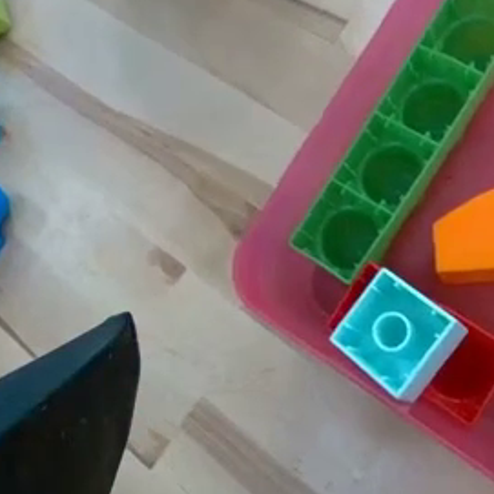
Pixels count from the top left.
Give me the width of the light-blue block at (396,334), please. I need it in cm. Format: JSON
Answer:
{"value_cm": 3.5}
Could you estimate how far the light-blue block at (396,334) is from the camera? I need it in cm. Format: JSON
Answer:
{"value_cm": 20.2}
